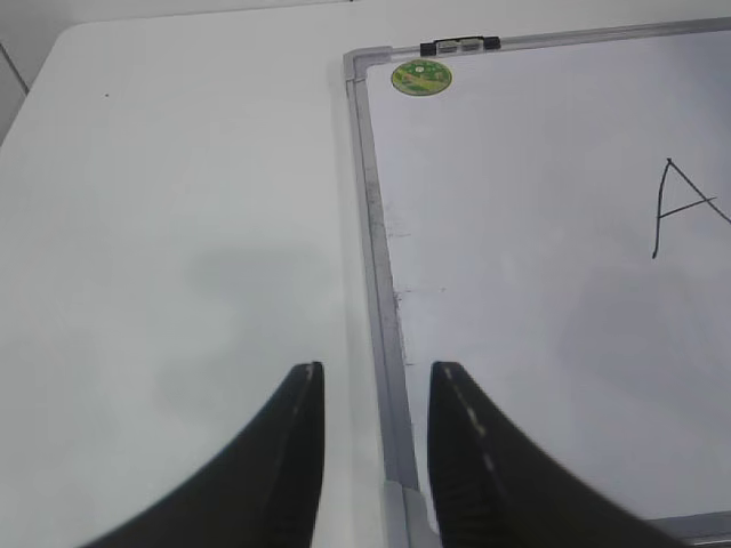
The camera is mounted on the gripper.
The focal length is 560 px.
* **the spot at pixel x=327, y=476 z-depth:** 0.273m
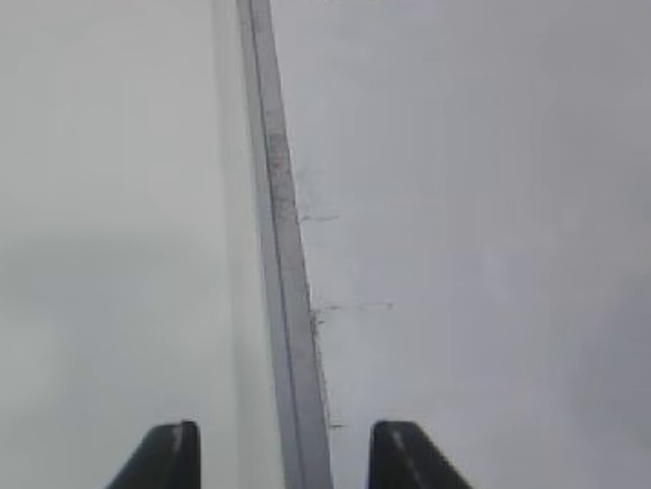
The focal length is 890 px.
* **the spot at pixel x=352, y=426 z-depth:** 0.309m
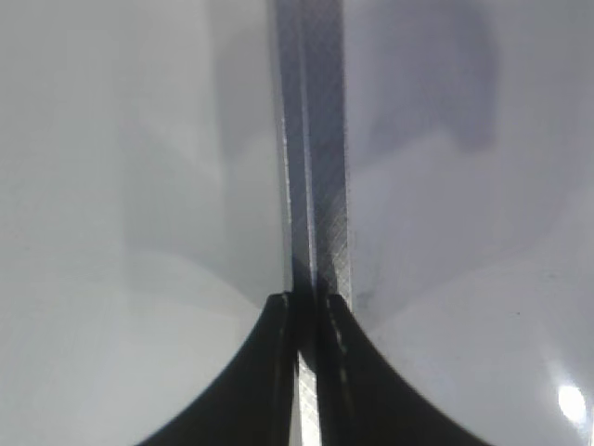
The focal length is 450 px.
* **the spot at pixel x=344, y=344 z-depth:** 0.091m
